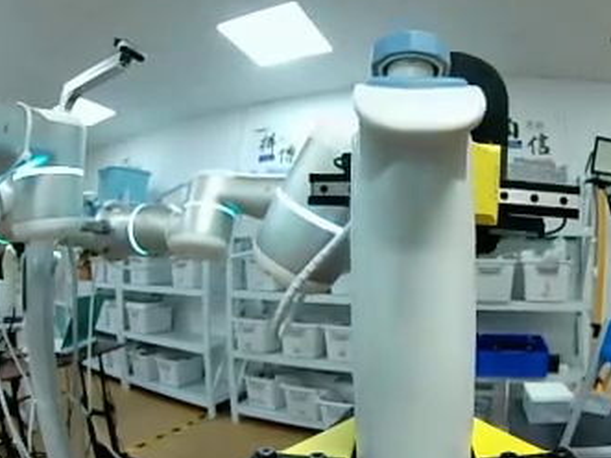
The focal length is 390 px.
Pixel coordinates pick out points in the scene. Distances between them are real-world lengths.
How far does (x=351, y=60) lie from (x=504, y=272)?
187.0 centimetres

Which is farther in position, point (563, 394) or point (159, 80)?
point (159, 80)

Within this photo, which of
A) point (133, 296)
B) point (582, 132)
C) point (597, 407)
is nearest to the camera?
point (597, 407)

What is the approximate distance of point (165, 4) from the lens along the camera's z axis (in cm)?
203.8

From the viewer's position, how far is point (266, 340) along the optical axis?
100.91 inches

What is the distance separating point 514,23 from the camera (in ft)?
6.227

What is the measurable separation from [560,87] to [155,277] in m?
3.651

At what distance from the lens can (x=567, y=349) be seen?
2092 mm

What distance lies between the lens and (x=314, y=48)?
2.523 meters

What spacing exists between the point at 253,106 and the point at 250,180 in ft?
9.424

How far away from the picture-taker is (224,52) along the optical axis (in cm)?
268.6

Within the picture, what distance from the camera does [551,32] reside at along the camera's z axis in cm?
186.0

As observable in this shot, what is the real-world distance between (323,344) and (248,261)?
0.793 m

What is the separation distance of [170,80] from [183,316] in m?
2.111

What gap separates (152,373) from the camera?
316.7 cm

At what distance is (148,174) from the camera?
12.434 ft

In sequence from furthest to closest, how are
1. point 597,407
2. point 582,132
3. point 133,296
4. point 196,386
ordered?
point 133,296
point 196,386
point 582,132
point 597,407

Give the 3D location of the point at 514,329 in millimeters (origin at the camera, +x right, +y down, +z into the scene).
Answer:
(1401, 679, 2311)

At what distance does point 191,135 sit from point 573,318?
378.2 centimetres

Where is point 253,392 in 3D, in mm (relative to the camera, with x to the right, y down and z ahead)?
(-422, 1146, 2640)

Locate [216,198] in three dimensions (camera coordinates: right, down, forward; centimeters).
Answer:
(-19.6, -6.8, 84.1)

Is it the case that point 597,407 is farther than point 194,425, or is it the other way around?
point 194,425

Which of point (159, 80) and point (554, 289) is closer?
point (554, 289)
